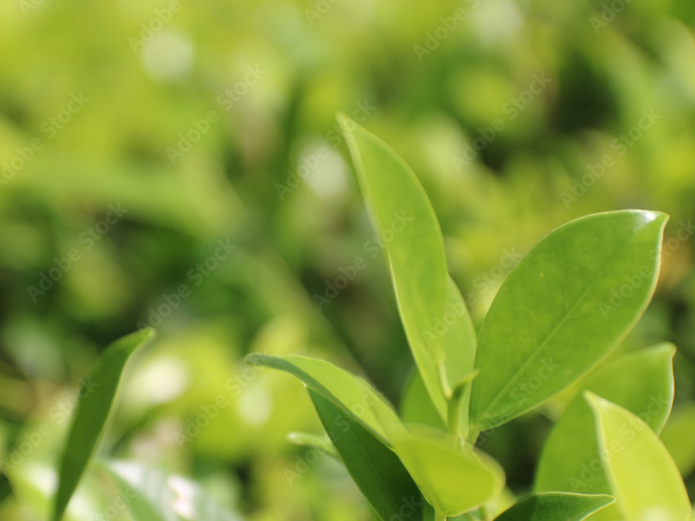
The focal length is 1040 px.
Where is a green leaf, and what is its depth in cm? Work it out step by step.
Pixel: (407, 248)
Endpoints: (350, 119), (446, 413)
Size in pixels = √((446 - 350)² + (413 - 119)²) = 309 px
Physical size ≈ 5.0 cm
Depth = focal length × physical size / size in pixels = 1040 × 5.0 / 309 = 16.8 cm
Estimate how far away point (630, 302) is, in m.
0.16
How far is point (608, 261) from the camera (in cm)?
15.9
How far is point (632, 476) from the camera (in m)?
0.15
